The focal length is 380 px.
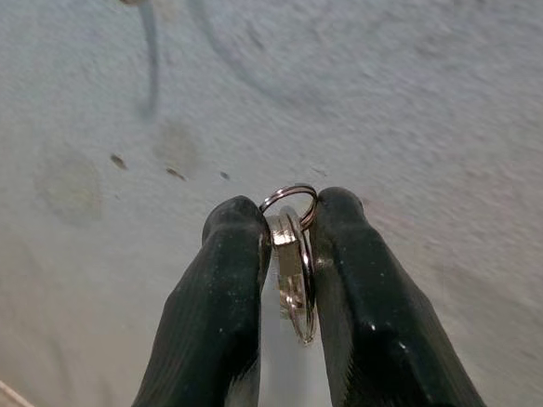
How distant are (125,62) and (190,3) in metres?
0.041

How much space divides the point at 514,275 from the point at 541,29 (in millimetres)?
77

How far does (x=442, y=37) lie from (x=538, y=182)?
0.050 meters

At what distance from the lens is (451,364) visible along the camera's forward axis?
0.205 ft

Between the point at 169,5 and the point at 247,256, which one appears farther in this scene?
the point at 169,5

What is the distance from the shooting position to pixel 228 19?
121 millimetres

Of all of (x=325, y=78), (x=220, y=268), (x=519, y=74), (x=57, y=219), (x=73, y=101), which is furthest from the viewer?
(x=57, y=219)

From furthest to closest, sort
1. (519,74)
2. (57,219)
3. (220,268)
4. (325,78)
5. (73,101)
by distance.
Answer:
(57,219), (73,101), (325,78), (519,74), (220,268)

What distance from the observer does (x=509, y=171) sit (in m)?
0.110

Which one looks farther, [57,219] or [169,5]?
[57,219]

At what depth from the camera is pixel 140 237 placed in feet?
0.665

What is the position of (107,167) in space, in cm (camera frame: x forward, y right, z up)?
(18.6, -8.3, 1.8)

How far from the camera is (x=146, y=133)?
0.161m

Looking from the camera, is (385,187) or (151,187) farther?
(151,187)

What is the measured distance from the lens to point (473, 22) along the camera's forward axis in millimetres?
94

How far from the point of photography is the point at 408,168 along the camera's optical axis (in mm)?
121

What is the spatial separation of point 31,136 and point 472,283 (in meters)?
0.222

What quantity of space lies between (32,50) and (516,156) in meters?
0.196

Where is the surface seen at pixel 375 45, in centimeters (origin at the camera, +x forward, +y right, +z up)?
(10.7, 3.0, 4.5)

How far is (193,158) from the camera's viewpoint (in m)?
0.156

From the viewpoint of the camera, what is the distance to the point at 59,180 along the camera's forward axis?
211 mm

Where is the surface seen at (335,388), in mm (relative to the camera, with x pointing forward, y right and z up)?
(75, 13, -37)

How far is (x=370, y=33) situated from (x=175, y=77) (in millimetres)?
73
